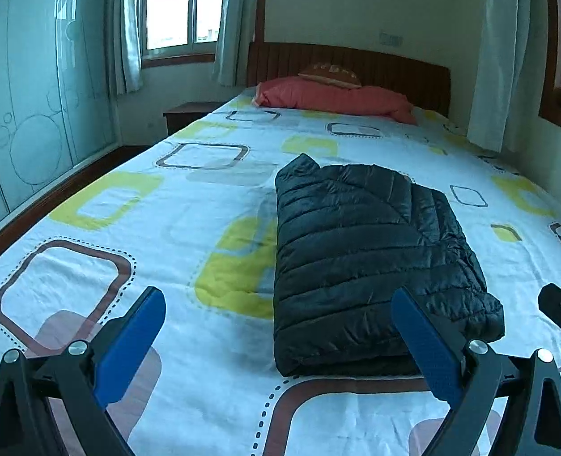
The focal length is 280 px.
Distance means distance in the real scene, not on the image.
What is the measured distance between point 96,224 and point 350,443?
1.773 ft

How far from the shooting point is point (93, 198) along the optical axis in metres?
0.541

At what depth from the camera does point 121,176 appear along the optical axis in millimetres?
640

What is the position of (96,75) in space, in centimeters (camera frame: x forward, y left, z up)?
(179.0, 164.9, 133.3)

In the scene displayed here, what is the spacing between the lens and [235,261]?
410mm

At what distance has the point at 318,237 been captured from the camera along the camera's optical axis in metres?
0.337

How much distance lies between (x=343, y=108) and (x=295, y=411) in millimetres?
1446

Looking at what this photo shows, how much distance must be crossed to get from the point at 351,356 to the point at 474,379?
7.57 inches

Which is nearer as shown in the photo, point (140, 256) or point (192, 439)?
point (192, 439)

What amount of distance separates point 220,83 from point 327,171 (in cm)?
172.6

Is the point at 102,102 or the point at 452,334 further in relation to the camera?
the point at 102,102

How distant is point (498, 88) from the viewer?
0.708 m

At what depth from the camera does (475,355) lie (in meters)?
0.062

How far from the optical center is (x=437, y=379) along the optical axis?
0.229ft

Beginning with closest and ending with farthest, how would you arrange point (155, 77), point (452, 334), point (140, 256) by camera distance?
1. point (452, 334)
2. point (140, 256)
3. point (155, 77)

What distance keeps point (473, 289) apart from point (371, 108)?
1353 millimetres

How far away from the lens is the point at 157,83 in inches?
78.58

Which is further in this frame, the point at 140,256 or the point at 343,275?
the point at 140,256

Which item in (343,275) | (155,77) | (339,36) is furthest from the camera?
(155,77)

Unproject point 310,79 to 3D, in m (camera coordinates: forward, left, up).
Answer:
(1.457, -0.178, 0.869)

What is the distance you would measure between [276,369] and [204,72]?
2218 mm

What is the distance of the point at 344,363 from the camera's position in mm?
248

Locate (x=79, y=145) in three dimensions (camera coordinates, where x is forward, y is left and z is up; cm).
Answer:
(182.6, 171.3, 68.0)
